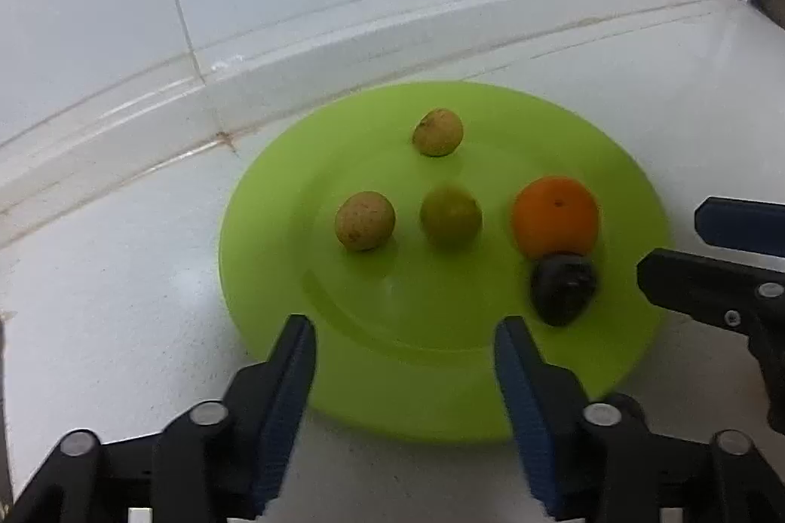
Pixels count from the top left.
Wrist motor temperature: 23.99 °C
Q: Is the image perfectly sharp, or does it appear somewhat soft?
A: Somewhat soft and slightly blurry
Q: need width of the lime located at (450, 215)
Report lengths in mm.
A: Something like 28 millimetres.
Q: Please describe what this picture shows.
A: Several small round items, including an orange one and a dark one, rest on a green plate on a white surface, with black gripper fingers visible in the foreground.
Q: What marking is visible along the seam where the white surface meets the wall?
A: Brownish stains
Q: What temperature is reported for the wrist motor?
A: 23.99 °C
